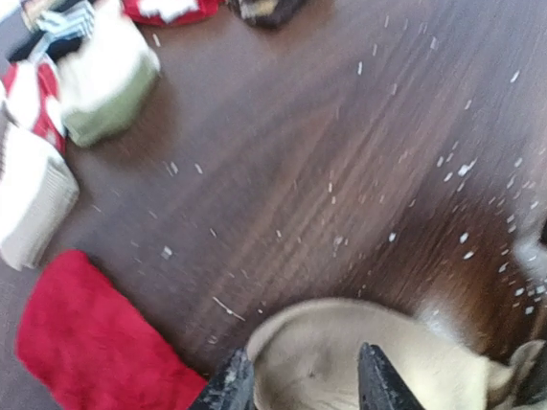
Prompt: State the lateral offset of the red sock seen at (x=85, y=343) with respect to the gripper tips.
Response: Roughly 11.5 cm left for the red sock seen at (x=85, y=343).

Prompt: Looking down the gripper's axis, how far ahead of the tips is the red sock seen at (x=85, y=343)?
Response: It's 2.1 cm.

